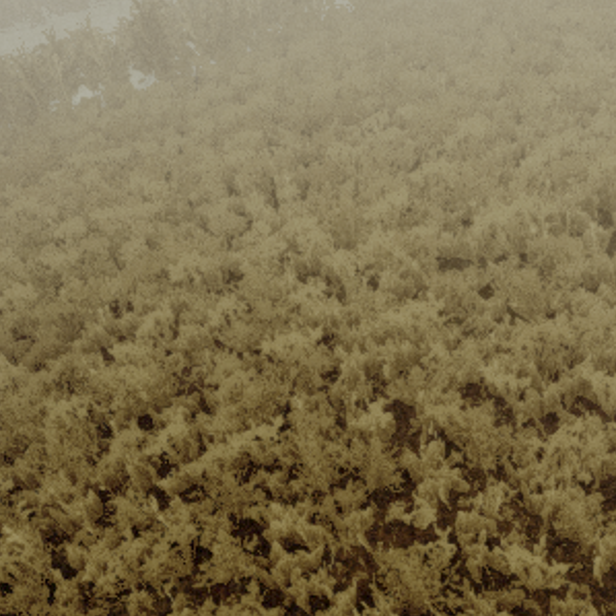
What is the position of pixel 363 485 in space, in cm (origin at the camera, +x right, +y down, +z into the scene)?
(46, 155, 565)

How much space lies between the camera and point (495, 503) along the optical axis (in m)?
5.41

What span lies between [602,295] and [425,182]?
129 inches

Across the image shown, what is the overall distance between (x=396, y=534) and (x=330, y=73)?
10.1 meters

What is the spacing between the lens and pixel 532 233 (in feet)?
26.2

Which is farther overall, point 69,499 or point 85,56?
point 85,56

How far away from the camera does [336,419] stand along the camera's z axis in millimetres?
6754

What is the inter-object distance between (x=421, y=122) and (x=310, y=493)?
22.9ft

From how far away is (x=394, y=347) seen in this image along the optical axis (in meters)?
6.90

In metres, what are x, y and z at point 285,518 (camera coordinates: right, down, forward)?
(-0.21, 1.82, 5.52)

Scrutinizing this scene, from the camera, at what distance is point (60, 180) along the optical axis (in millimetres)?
12444

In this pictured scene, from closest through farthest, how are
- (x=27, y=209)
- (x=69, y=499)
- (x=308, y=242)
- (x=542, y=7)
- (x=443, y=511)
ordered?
(x=443, y=511), (x=69, y=499), (x=308, y=242), (x=27, y=209), (x=542, y=7)

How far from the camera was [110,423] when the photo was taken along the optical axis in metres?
6.71

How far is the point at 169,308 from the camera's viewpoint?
8.71 metres

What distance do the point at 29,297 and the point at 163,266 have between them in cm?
196

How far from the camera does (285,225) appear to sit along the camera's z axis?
917 cm

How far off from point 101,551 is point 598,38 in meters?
11.8

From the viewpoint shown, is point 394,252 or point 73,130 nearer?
point 394,252

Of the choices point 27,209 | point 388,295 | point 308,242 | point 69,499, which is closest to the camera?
point 69,499

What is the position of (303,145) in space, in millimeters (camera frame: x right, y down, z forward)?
(-127, -2747, 11673)

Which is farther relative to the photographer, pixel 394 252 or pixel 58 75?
pixel 58 75

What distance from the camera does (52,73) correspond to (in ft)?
56.1

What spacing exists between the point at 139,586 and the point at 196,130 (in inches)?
361
